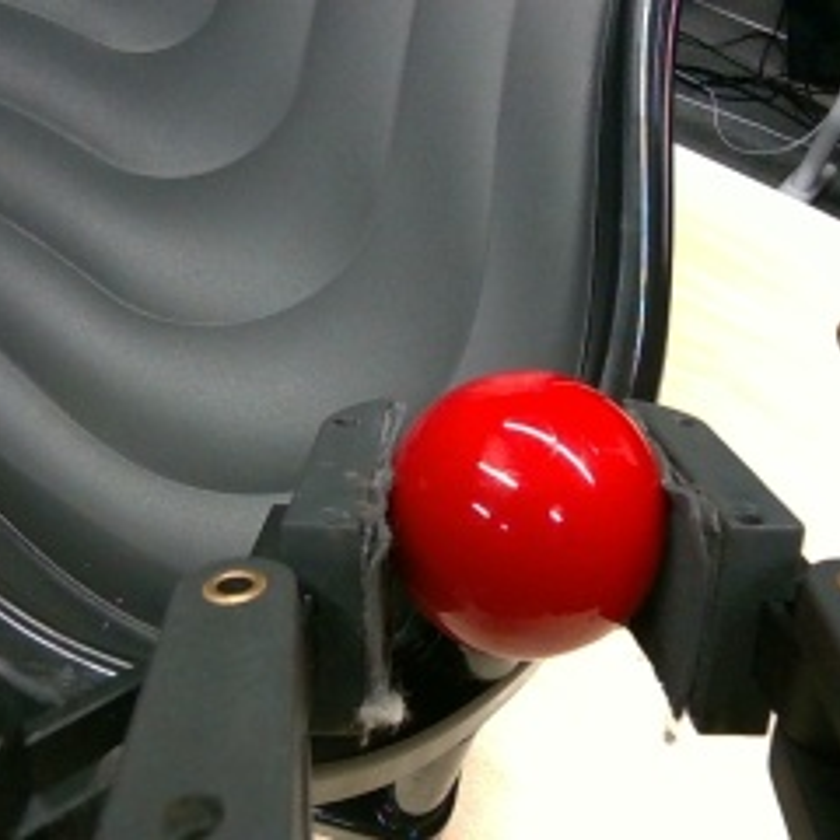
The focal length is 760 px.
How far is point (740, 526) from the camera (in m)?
0.073
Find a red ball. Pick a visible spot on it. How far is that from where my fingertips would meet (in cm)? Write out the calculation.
Where the fingertips would meet: pixel (500, 463), depth ≈ 11.2 cm
Red ball: pixel (526, 498), depth ≈ 8.1 cm
Ahead = object depth - fingertip depth = 8.1 - 11.2 = -3.1 cm
Right of the fingertips ≈ 0.0 cm
Down from the fingertips ≈ 0.2 cm
Straight-line distance = √(ahead² + right² + down²) = √((-3.1)² + 0.0² + 0.2²) = 3.1 cm
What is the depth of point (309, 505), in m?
0.078
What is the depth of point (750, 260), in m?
0.358
